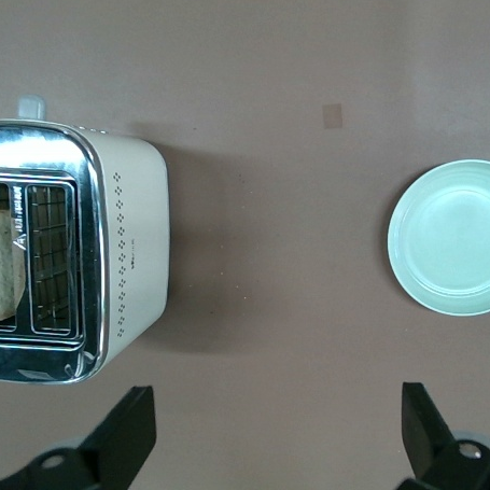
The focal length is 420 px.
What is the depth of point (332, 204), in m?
0.543
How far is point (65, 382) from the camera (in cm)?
40.4
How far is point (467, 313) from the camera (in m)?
0.538
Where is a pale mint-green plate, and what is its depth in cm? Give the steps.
Position in the image: (467, 236)
Endpoints: (467, 159), (467, 315)
Size in pixels = 315 - 159 = 156 px
Physical size ~ 19.9 cm
Distance from the camera = focal length * physical size / size in pixels = 420 * 19.9 / 156 = 53.6 cm
